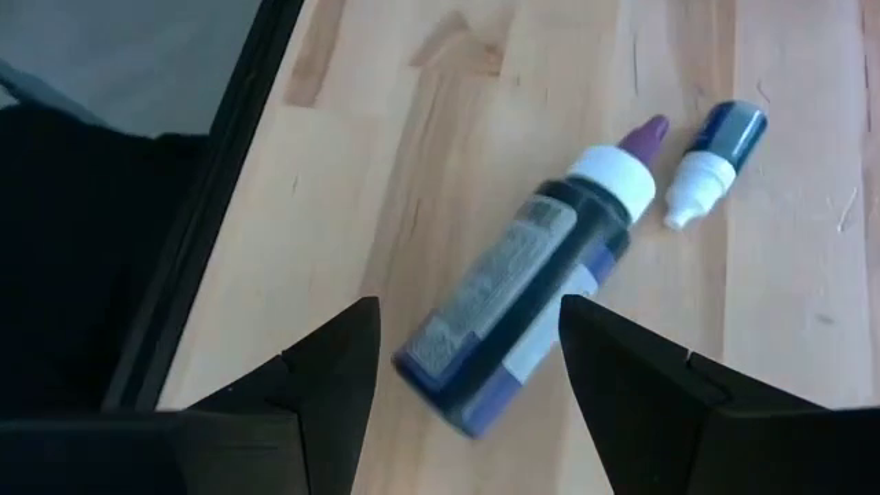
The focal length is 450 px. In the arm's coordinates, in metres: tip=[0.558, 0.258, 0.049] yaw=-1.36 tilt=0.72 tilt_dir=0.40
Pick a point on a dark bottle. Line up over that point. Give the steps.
Dark bottle: pixel (530, 297)
Where the gripper would land: (484, 328)
Error right in the image ≈ 0.013 m
Error up in the image ≈ 0.008 m
Image right, in the arm's axes = (cos(yaw), sin(yaw)) = (cos(-1.36), sin(-1.36)) = (0.209, -0.978)
Image up, in the arm's axes = (-sin(yaw), cos(yaw)) = (0.978, 0.209)
Move = error right * image right + error up * image up = 0.013 * (0.209, -0.978) + 0.008 * (0.978, 0.209) = (0.011, -0.011) m
Goal = tip + move = (0.558, 0.258) + (0.011, -0.011) = (0.569, 0.247) m
Length of the move = sqrt(0.011^2 + (-0.011)^2) = 0.016 m
Lined up already (within 0.02 m)? 0.016 < 0.02, so yes
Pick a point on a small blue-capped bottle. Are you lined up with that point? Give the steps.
Small blue-capped bottle: pixel (715, 157)
Where the gripper would land: (484, 328)
Error right in the image ≈ 0.077 m
Error up in the image ≈ 0.057 m
Image right, in the arm's axes = (cos(yaw), sin(yaw)) = (cos(-1.36), sin(-1.36)) = (0.209, -0.978)
Image up, in the arm's axes = (-sin(yaw), cos(yaw)) = (0.978, 0.209)
Move = error right * image right + error up * image up = 0.077 * (0.209, -0.978) + 0.057 * (0.978, 0.209) = (0.072, -0.063) m
Goal = tip + move = (0.558, 0.258) + (0.072, -0.063) = (0.630, 0.195) m
Length of the move = sqrt(0.072^2 + (-0.063)^2) = 0.096 m
Lined up (within 0.02 m)? 0.096 >= 0.02, so no
